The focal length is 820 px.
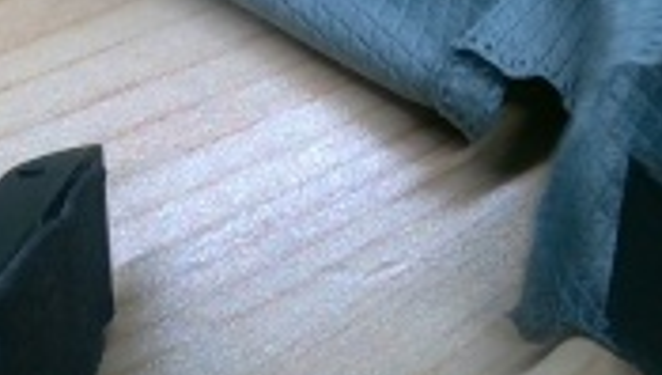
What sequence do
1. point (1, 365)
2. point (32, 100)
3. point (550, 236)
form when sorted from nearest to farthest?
point (1, 365)
point (550, 236)
point (32, 100)

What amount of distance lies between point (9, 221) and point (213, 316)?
0.120 feet

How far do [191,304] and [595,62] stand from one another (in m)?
0.057

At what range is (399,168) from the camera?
11.7cm

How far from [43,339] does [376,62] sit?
0.063 m

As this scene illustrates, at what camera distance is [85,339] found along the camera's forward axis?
86 millimetres

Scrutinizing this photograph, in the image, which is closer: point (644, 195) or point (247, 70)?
point (644, 195)

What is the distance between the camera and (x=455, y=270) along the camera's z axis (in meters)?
0.110

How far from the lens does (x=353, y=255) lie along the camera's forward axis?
0.110 meters

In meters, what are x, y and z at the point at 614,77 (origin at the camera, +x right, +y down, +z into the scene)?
(0.032, -0.013, 0.095)

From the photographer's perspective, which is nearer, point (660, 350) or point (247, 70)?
point (660, 350)

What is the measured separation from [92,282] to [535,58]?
0.193 feet

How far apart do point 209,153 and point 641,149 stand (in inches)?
2.25

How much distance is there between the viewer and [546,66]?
0.336 ft

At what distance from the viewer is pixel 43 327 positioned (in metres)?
0.074

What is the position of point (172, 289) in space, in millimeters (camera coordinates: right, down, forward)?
(-21, 13, 107)

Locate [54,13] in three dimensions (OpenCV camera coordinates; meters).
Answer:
(-0.044, -0.028, 0.127)

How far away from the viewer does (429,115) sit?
0.122m

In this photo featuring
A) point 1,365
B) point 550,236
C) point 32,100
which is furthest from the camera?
point 32,100

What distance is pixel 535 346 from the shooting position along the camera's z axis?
0.346 feet

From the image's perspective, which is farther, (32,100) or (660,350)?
(32,100)

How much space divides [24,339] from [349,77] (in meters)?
0.068

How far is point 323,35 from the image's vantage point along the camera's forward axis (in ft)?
0.392
